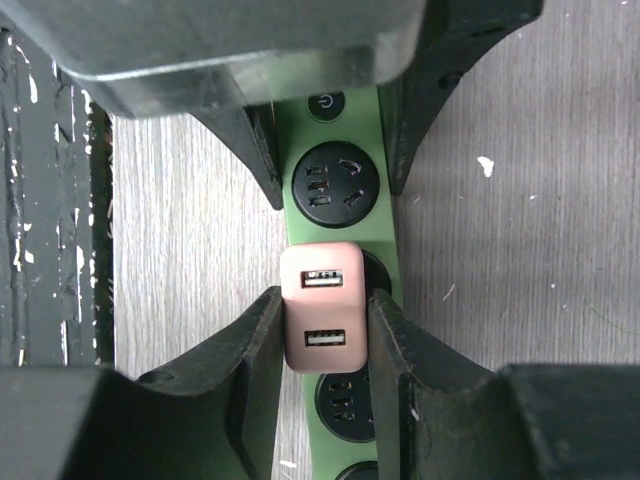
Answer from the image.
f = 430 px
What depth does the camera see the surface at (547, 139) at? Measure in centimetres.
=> 20.5 centimetres.
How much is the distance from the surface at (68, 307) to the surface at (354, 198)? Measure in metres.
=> 0.170 metres.
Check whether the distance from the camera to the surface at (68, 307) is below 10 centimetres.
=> No.
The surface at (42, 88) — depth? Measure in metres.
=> 0.230 metres.
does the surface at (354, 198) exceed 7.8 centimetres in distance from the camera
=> Yes.
